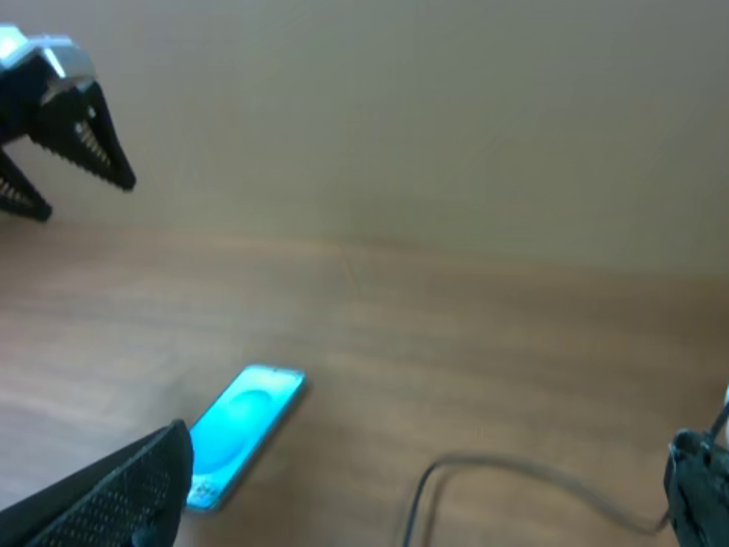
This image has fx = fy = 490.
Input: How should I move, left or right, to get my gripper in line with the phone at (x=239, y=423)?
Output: Left
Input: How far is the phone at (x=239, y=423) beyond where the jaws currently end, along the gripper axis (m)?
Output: 0.253 m
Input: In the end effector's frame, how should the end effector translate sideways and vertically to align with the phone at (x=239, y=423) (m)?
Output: 0.165 m left / 0.219 m down
